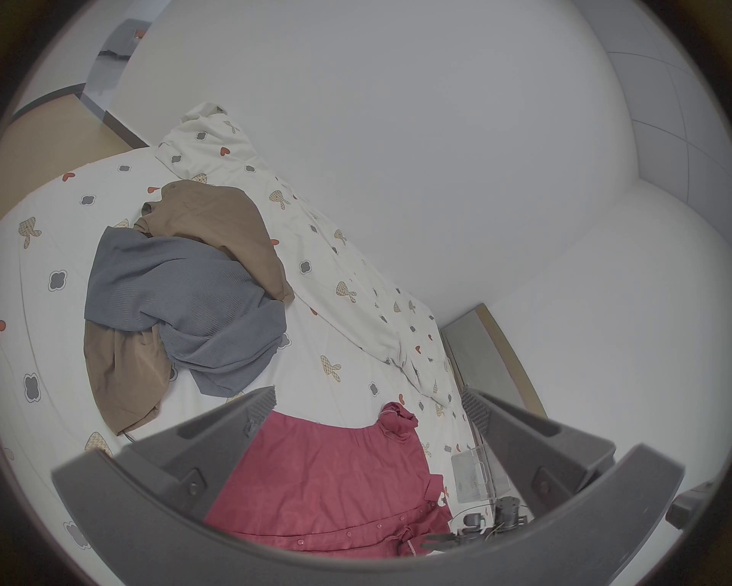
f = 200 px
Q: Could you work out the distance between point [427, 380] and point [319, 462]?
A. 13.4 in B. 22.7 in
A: B
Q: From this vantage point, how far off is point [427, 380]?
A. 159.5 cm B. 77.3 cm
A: B
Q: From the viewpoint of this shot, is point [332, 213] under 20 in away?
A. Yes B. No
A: B
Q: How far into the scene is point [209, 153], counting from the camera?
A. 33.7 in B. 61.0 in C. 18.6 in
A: C
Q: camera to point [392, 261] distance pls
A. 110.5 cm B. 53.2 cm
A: A
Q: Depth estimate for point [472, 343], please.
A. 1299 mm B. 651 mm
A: A
